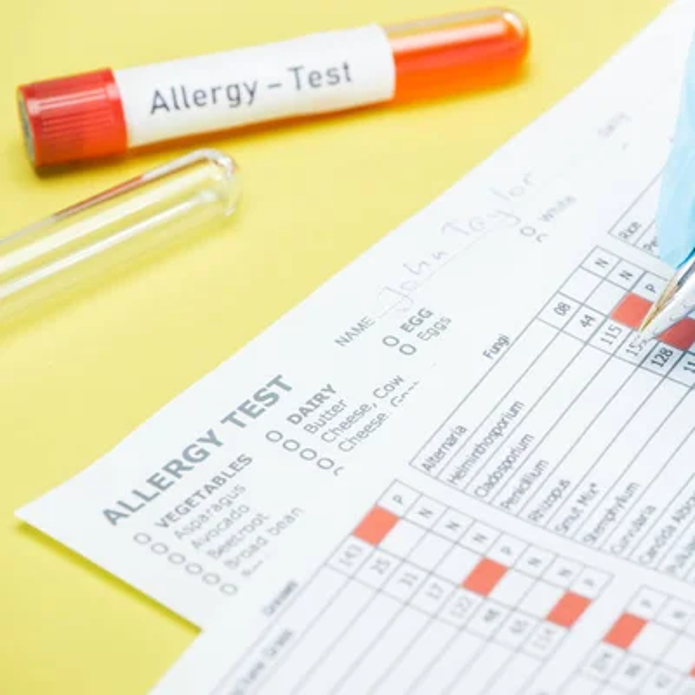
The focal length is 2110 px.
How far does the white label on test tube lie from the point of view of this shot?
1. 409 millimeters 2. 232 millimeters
1. 409 millimeters
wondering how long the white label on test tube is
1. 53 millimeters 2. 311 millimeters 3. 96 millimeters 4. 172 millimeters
1. 53 millimeters
